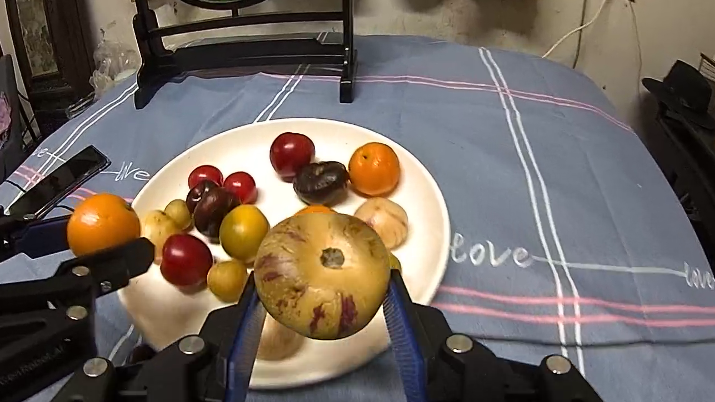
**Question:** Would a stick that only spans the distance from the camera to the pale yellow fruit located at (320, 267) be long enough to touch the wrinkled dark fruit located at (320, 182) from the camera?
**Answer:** no

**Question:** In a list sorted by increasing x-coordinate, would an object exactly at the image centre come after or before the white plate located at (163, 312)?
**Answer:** after

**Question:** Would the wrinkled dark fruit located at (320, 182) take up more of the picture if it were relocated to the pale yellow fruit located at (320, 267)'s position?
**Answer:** yes

